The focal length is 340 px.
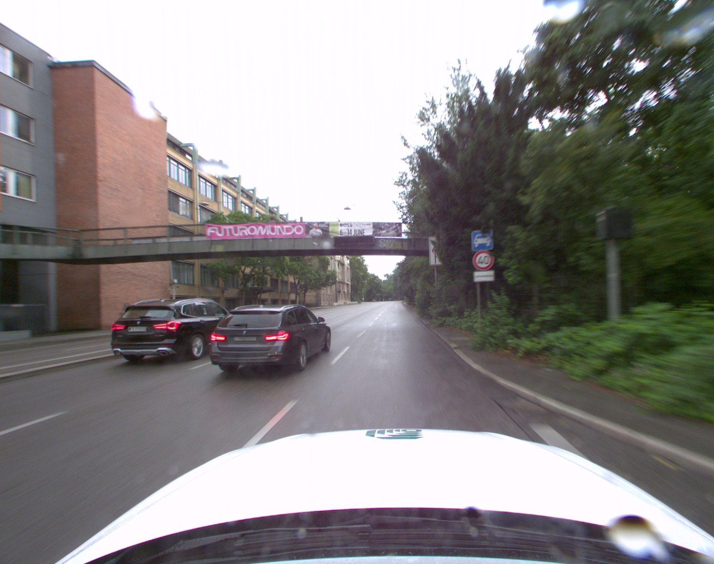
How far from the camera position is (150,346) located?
830 centimetres

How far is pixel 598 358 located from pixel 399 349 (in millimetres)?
5785

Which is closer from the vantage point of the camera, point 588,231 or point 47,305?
point 588,231

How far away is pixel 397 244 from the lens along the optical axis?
71.3ft

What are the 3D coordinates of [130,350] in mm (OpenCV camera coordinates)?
(-4996, 1525, 8132)

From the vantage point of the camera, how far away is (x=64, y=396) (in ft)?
20.5

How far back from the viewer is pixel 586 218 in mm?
7842

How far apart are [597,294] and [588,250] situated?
3.80 ft

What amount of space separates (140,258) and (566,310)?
24344mm

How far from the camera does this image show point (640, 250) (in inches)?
264

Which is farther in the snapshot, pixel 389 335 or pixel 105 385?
pixel 389 335

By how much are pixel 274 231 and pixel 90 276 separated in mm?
15048

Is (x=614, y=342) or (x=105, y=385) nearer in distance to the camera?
(x=614, y=342)

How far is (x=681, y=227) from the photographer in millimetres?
6673

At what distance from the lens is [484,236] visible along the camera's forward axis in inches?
401

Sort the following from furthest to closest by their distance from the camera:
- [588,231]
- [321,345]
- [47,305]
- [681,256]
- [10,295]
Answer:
1. [10,295]
2. [47,305]
3. [321,345]
4. [588,231]
5. [681,256]

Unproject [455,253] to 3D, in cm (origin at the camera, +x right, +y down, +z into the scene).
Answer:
(347, -97, 1161)

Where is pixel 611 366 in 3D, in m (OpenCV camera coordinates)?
(4.30, 1.40, 5.32)

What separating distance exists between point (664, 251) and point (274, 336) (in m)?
8.07

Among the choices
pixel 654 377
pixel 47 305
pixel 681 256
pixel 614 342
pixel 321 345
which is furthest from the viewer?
pixel 47 305

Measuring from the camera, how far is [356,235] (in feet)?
71.4

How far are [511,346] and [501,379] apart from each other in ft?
10.5

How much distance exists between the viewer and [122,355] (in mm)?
8093
